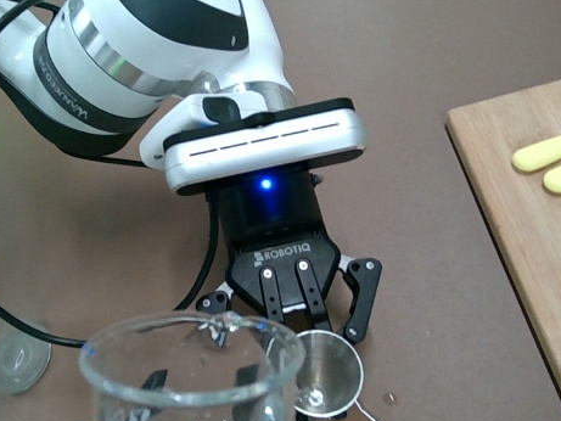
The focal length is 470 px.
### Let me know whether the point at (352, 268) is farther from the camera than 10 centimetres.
Yes

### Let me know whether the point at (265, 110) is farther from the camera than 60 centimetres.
No

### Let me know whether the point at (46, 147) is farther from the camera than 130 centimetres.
No

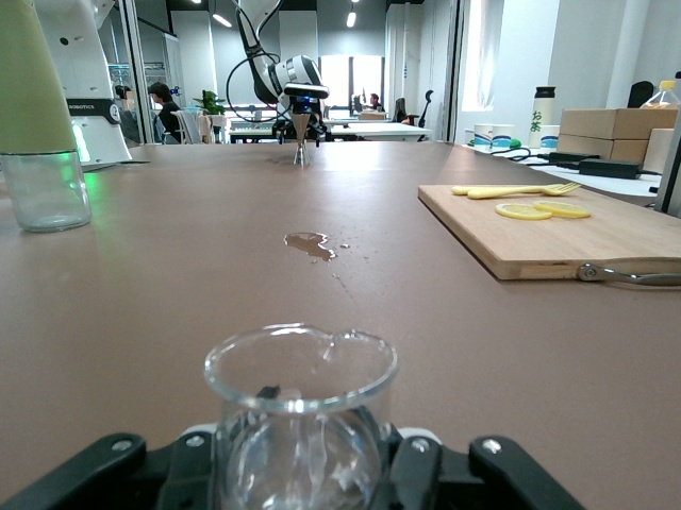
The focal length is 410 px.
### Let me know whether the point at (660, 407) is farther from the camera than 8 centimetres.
Yes

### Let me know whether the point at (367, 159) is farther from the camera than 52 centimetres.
Yes

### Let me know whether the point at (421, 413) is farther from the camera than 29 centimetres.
No

